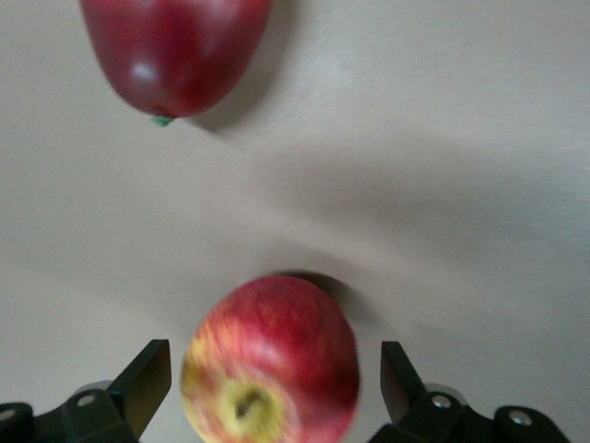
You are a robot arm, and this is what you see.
1. In 3D, how far are the fingertips from the apple at <269, 376>?
A) 4.2 cm
B) 8.5 cm
A)
